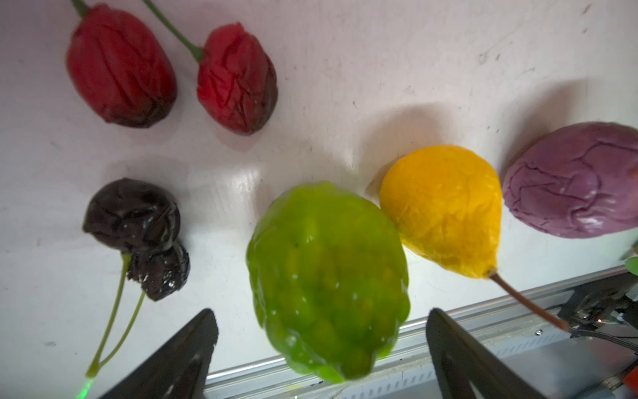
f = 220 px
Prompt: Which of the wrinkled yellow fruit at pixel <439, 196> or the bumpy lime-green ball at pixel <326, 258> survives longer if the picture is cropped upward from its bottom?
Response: the wrinkled yellow fruit

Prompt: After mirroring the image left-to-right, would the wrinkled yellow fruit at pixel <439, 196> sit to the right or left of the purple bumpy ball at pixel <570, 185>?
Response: right

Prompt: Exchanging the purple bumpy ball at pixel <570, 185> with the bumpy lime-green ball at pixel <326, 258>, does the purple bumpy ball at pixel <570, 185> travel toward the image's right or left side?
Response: left

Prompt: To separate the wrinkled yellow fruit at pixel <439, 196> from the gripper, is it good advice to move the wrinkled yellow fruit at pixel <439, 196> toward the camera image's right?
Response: yes

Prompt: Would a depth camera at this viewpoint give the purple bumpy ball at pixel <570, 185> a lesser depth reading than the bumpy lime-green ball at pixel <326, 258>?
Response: no

